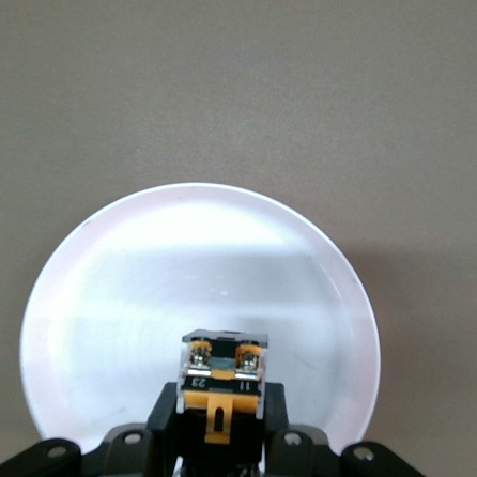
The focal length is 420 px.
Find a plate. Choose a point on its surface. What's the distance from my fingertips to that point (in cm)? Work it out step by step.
Where the fingertips would meet: at (225, 409), depth ≈ 16.4 cm
Plate: at (178, 259), depth ≈ 21.7 cm
Ahead = object depth − fingertip depth = 21.7 − 16.4 = 5.3 cm
Right of the fingertips ≈ -2.8 cm
Down from the fingertips ≈ -5.9 cm
Distance = √(ahead² + right² + down²) = √(5.3² + (-2.8)² + (-5.9)²) = 8.4 cm
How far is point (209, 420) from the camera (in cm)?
13.1
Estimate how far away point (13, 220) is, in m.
0.227
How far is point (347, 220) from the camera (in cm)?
22.0
